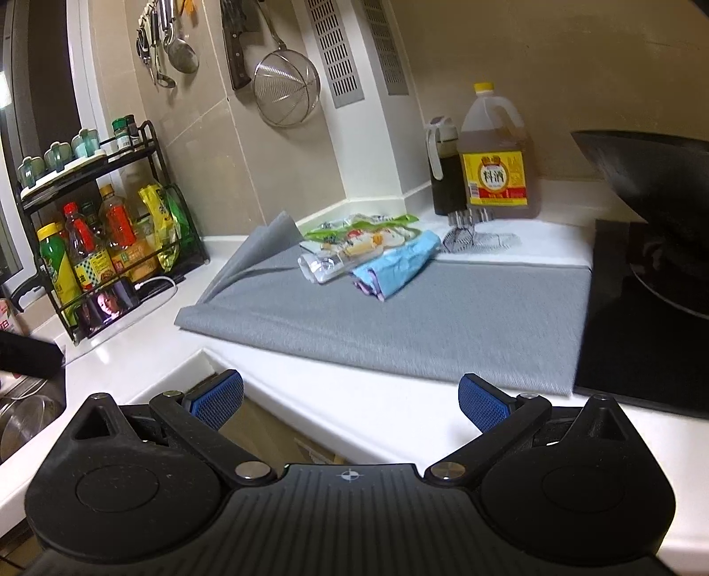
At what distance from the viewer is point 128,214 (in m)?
0.644

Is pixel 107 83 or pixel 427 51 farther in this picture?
pixel 107 83

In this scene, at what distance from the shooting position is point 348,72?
0.564 metres

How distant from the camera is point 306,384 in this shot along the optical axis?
0.297 meters

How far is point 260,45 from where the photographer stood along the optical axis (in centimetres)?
48.9

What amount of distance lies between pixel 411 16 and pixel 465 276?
2.019 ft

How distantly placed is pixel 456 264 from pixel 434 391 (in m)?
0.219

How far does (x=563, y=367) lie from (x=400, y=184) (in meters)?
0.515

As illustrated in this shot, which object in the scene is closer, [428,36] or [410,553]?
[410,553]

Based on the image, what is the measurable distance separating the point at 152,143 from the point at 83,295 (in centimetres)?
42.5

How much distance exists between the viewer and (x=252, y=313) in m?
0.418

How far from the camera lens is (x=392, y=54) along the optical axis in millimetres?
570

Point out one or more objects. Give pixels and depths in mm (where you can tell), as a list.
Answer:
- dark bottle [446, 177]: 601 mm
- grey mat [421, 319]: 326 mm
- phone [109, 306]: 609 mm
- large jug [496, 169]: 518 mm
- wok [656, 177]

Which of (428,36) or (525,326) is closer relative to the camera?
(525,326)

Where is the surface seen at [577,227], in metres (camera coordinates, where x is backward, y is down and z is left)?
(-0.401, -0.098, -0.339)

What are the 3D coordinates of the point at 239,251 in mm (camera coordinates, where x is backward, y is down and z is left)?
(-565, -74, 196)

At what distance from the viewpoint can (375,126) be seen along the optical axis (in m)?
0.603

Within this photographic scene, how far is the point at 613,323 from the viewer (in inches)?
9.25
